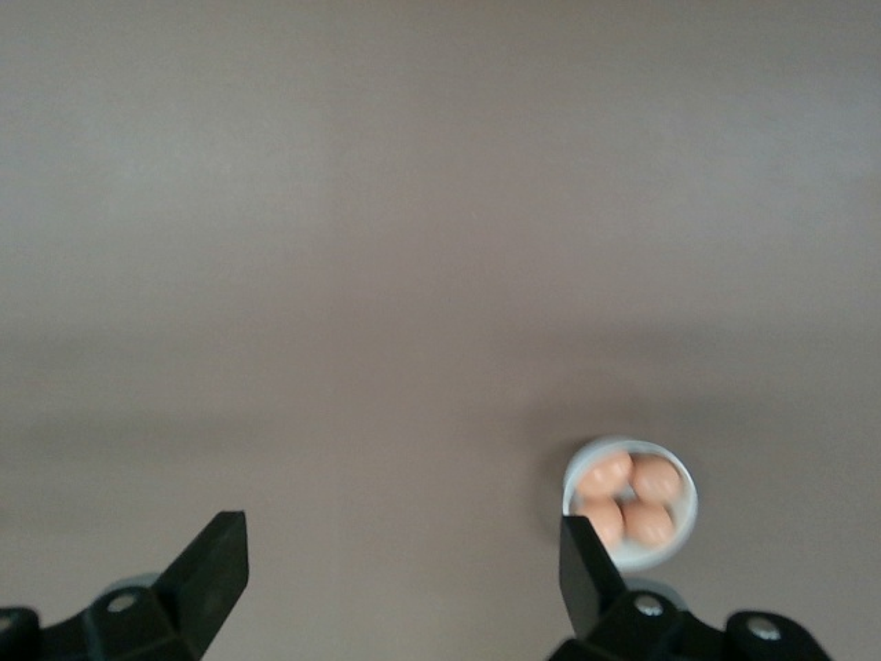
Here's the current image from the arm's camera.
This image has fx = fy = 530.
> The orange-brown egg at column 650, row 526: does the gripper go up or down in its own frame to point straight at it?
Down
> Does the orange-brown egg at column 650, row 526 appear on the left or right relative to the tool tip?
Right
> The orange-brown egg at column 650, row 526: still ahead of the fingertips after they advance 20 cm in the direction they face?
Yep
